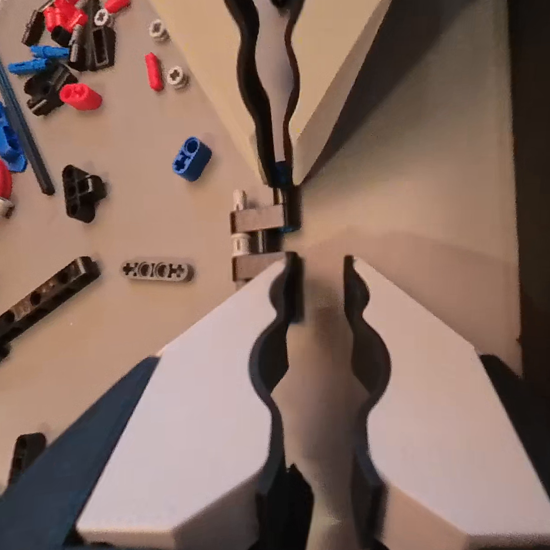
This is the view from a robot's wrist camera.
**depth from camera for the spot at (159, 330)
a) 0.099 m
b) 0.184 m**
b

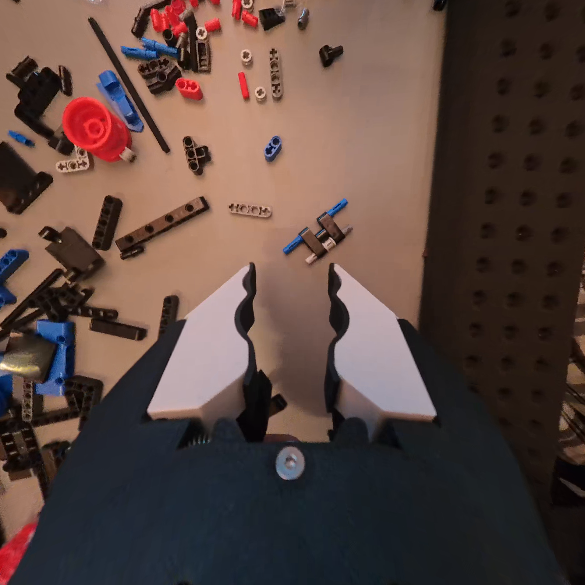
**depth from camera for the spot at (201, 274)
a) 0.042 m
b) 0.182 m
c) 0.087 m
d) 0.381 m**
b

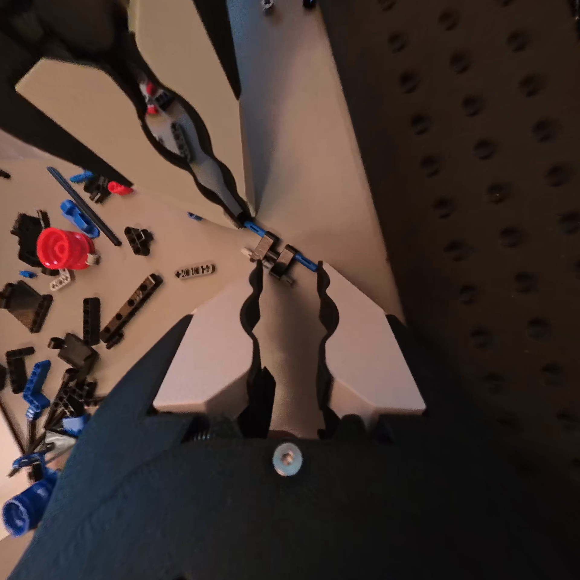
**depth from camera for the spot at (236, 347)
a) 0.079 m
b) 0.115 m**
a

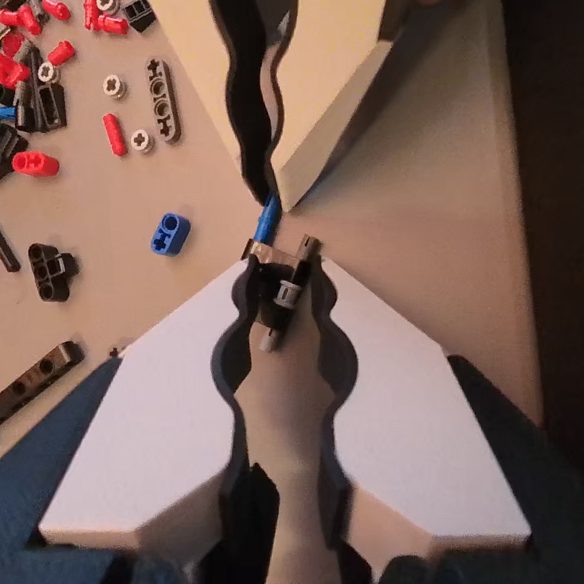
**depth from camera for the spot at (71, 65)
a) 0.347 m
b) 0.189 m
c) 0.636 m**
b

